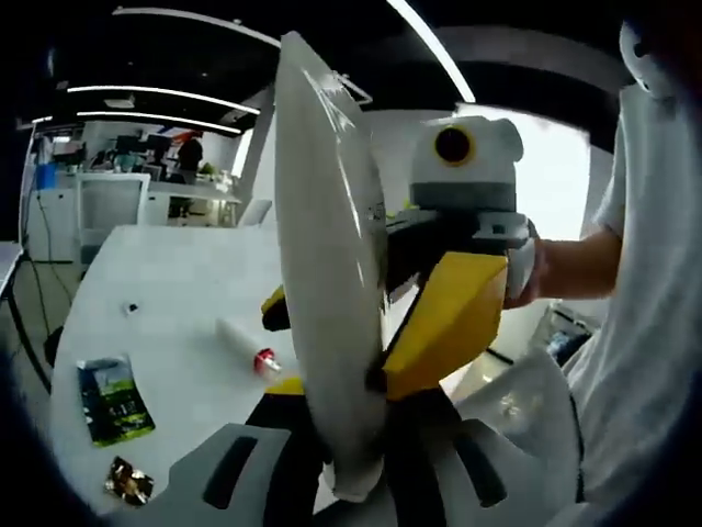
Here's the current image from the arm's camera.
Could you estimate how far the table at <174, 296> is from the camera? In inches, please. Looks like 16.5 in.
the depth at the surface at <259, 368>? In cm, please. I'd say 32.8 cm.
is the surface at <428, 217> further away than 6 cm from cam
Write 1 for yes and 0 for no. 1
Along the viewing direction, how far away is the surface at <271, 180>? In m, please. 2.689 m, roughly.
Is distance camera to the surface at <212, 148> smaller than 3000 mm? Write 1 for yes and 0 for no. 0
